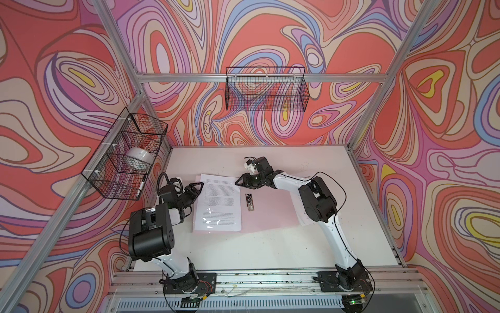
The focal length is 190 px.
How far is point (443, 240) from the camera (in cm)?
66.5
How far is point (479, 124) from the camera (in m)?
0.558
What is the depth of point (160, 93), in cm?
99.3
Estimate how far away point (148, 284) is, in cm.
75.5
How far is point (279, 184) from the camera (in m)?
0.789
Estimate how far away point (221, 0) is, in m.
0.737
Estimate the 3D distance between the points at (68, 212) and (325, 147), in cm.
128.9
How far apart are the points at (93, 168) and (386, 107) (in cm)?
130.7
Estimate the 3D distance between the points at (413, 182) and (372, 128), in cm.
40.5
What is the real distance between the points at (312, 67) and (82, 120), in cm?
96.0
